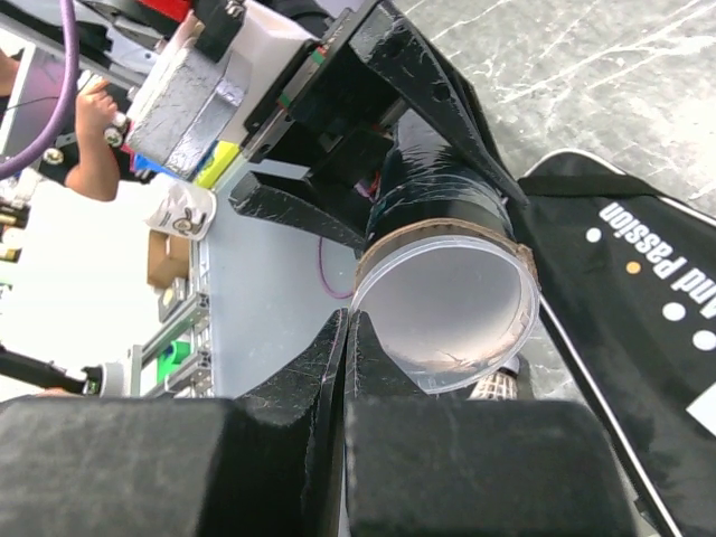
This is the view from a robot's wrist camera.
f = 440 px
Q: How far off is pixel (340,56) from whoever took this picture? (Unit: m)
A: 0.177 m
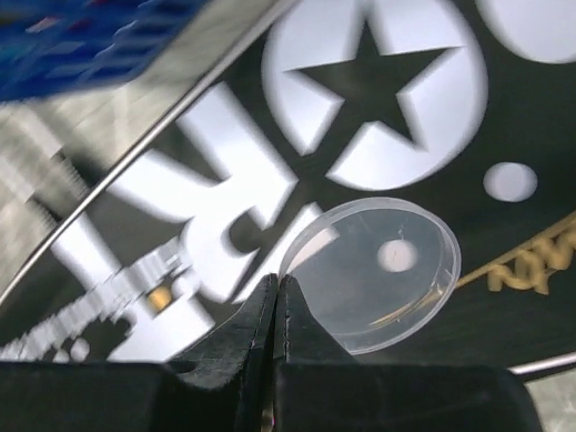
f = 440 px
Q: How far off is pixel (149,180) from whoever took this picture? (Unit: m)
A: 0.246 m
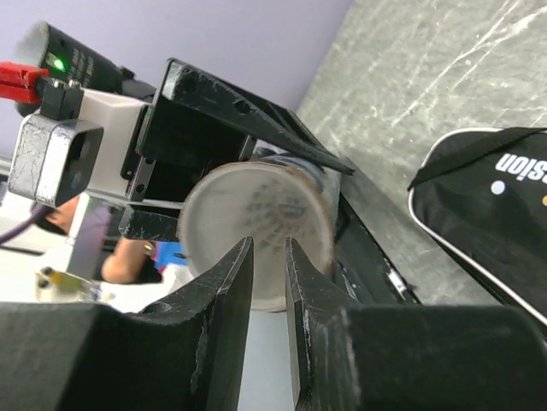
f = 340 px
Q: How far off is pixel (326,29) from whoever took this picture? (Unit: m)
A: 0.678 m
